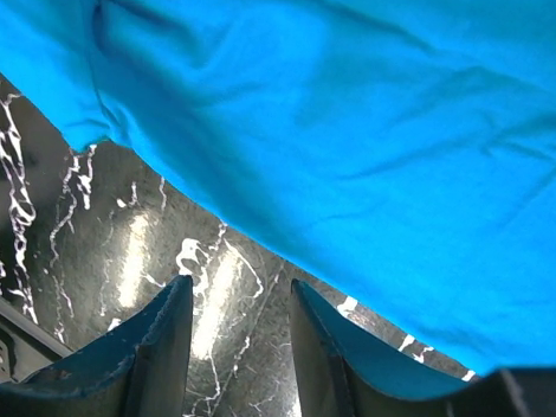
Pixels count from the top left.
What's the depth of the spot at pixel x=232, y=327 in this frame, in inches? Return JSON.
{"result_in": 11.9}
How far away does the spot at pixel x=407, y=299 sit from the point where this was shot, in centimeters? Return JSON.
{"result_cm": 23.4}
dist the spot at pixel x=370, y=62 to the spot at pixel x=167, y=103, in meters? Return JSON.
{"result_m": 0.105}
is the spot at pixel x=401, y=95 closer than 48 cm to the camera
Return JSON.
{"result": true}
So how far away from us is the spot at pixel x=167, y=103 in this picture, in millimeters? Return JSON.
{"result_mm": 238}
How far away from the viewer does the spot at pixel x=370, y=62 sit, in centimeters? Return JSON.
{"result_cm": 19.4}
